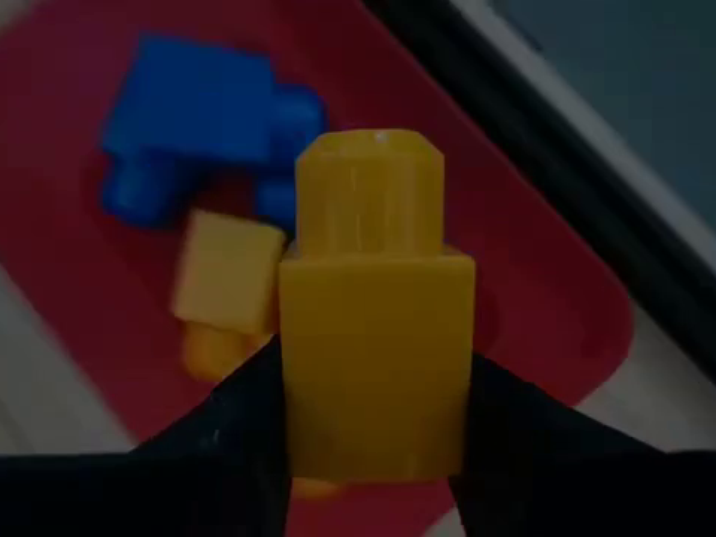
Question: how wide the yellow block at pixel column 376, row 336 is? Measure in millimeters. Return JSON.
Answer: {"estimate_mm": 32}

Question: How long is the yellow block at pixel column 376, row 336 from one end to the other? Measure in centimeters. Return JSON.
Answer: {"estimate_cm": 6.1}

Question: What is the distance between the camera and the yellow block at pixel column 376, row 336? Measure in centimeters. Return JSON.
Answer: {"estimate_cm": 8.0}

